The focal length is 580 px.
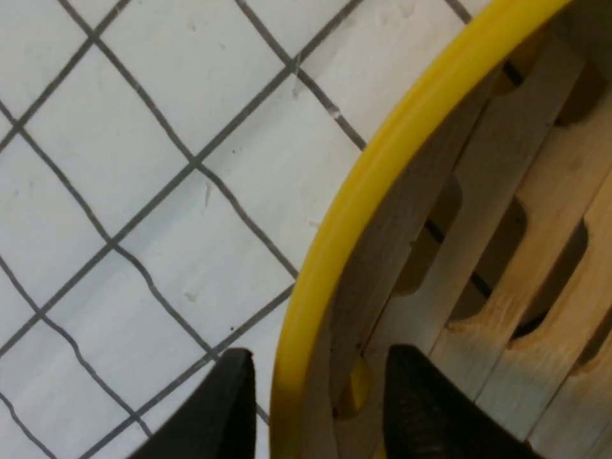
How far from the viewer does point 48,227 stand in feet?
0.611

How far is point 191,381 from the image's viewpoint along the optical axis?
0.607 feet

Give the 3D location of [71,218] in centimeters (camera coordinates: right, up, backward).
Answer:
(-7.4, 0.4, -18.3)

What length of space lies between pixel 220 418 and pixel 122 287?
0.108 metres

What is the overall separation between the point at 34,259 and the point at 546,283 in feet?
0.510

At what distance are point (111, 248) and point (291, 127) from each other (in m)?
0.070

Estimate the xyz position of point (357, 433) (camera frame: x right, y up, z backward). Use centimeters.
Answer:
(1.3, -5.2, -14.6)

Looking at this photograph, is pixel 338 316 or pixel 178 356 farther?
pixel 178 356

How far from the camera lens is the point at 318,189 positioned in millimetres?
161

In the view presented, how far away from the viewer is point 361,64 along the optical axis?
152mm

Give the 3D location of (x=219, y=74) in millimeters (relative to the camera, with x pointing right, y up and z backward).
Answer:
(-24, 43, -162)

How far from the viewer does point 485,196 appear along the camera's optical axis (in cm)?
12.7

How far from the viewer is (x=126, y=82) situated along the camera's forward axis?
0.169 metres

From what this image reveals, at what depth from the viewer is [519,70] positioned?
12.1cm

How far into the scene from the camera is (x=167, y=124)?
0.549ft

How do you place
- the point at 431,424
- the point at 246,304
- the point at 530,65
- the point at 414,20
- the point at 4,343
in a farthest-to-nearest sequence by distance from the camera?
the point at 4,343, the point at 246,304, the point at 414,20, the point at 530,65, the point at 431,424

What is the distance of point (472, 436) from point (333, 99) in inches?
3.90

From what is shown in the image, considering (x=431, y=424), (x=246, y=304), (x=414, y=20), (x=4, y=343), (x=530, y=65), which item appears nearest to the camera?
(x=431, y=424)

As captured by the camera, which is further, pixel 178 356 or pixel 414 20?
pixel 178 356

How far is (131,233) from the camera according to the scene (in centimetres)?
17.9

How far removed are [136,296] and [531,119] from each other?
126 mm

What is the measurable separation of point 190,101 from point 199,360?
0.080 m

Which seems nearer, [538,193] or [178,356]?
[538,193]
